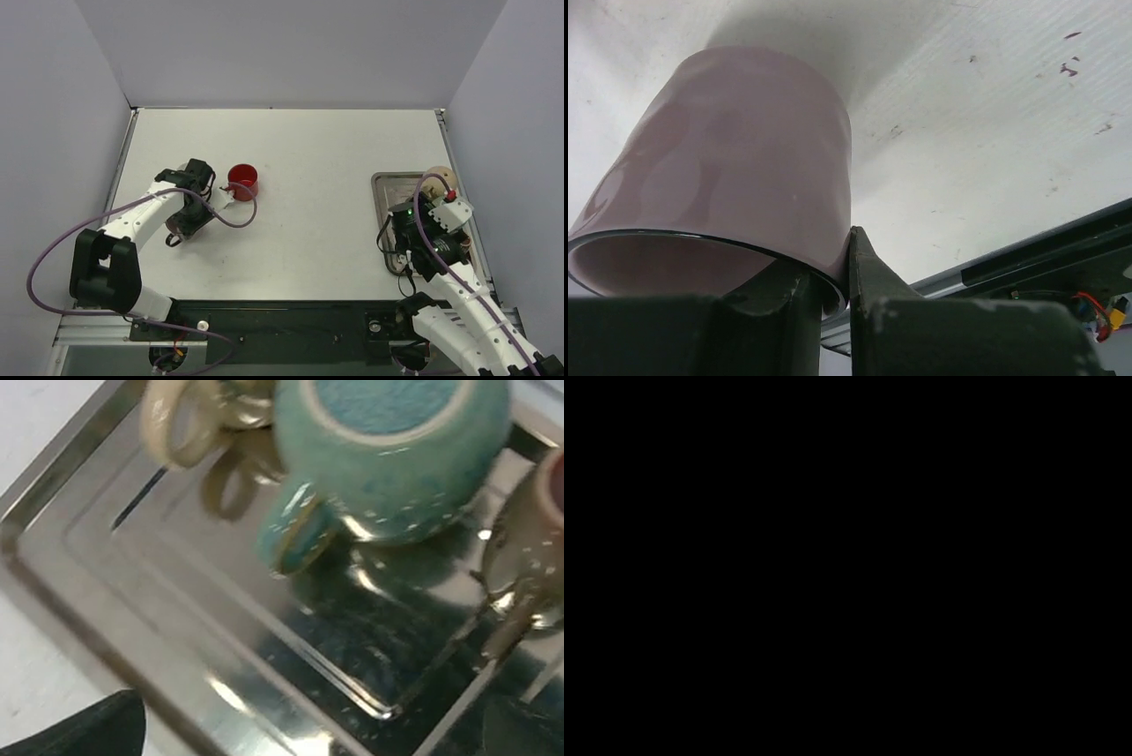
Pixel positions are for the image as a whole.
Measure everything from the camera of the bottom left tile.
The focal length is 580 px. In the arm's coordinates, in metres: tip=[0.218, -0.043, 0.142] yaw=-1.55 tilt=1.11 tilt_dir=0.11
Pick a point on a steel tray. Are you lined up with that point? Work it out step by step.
Steel tray: pixel (195, 725)
Where the gripper would land, going straight down: (369, 739)
Error right in the picture ≈ -0.092 m
Error up in the picture ≈ 0.008 m
Picture right, in the arm's axes = (cos(yaw), sin(yaw)) = (cos(-1.55), sin(-1.55)) = (0.021, -1.000)
Picture up, in the arm's axes = (-sin(yaw), cos(yaw)) = (1.000, 0.021)
Move = error right · picture right + error up · picture up = -0.092 · (0.021, -1.000) + 0.008 · (1.000, 0.021) = (0.006, 0.092) m
New position = tip + move = (0.218, -0.043) + (0.006, 0.092) = (0.224, 0.049) m
Length of the move = √(0.006² + 0.092²) = 0.092 m
Lined up (within 0.02 m)? 0.092 ≥ 0.02, so no
